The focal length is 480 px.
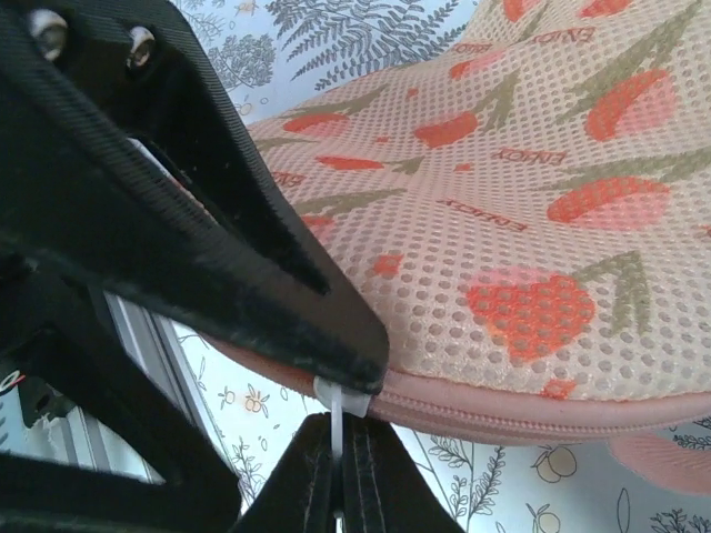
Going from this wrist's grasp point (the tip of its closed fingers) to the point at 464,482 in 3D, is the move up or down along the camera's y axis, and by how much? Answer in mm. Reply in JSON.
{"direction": "down", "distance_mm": 44}

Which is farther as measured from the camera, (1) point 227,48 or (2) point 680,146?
(1) point 227,48

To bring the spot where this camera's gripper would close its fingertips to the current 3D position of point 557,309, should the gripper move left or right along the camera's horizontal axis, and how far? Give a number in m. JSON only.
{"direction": "right", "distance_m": 0.038}

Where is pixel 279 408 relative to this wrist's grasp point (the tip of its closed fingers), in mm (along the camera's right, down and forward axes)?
(-33, 30, 120)

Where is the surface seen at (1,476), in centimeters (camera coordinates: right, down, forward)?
(-5.6, 3.3, 7.2)

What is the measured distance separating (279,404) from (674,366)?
166 millimetres

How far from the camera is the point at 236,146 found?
0.084 meters

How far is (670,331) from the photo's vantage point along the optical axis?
0.087 metres

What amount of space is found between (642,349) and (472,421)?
0.105ft

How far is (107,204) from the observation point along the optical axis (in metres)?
0.051

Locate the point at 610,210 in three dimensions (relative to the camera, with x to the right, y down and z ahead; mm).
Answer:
(61, -13, 116)

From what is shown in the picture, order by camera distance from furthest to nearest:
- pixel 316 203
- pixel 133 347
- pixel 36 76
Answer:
1. pixel 133 347
2. pixel 316 203
3. pixel 36 76

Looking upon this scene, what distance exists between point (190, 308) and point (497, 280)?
0.193 ft

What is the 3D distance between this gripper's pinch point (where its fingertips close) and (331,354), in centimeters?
3.0

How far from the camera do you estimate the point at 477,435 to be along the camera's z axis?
0.283ft

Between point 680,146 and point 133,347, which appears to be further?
point 133,347

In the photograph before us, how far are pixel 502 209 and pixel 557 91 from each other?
67 mm

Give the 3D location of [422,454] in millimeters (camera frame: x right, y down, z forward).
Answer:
(26, 72, 183)

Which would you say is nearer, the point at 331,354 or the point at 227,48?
the point at 331,354

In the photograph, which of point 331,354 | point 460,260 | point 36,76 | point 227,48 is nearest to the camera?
point 36,76

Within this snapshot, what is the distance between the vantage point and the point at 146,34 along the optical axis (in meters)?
0.080

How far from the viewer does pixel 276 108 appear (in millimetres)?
289

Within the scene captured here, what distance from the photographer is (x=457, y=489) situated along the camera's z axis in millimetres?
174

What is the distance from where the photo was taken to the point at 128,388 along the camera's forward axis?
10.1cm

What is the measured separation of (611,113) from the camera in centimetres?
14.8

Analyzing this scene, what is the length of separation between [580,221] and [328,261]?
0.065 meters

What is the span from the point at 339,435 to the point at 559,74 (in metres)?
0.144
